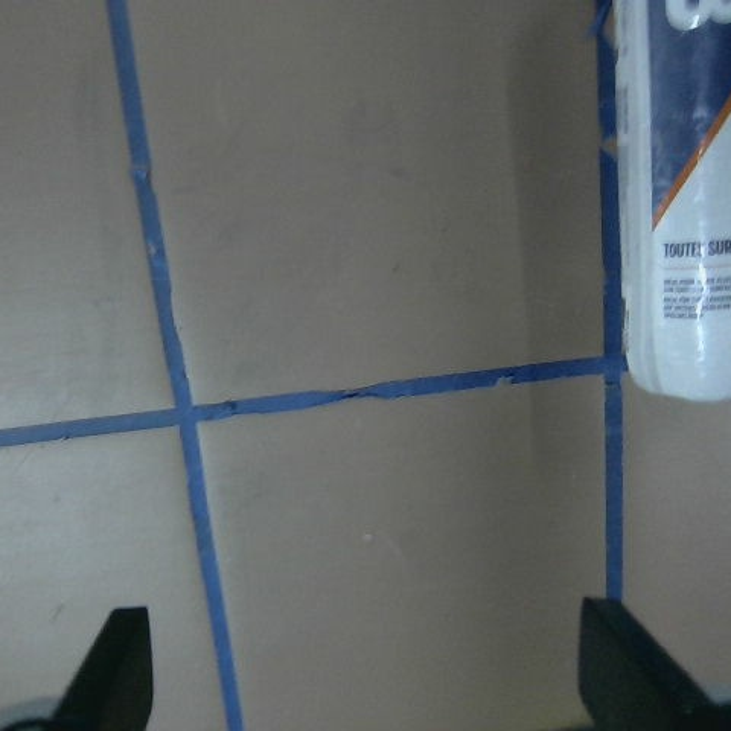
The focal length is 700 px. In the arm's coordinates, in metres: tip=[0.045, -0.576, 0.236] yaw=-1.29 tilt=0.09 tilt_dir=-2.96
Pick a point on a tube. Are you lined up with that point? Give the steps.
Tube: pixel (711, 213)
Going straight down, the gripper lands at: (334, 395)
Offset right in the picture ~ 0.164 m
Offset up in the picture ~ 0.095 m
Picture right, in the arm's axes = (cos(yaw), sin(yaw)) = (cos(-1.29), sin(-1.29)) = (0.277, -0.961)
Picture up, in the arm's axes = (-sin(yaw), cos(yaw)) = (0.961, 0.277)
Move = offset right * picture right + offset up * picture up = 0.164 * (0.277, -0.961) + 0.095 * (0.961, 0.277) = (0.137, -0.131) m
Target = tip + move = (0.045, -0.576) + (0.137, -0.131) = (0.182, -0.707) m
Distance to move = sqrt(0.137**2 + (-0.131)**2) = 0.190 m
Lined up (within 0.02 m)? 0.190 >= 0.02, so no
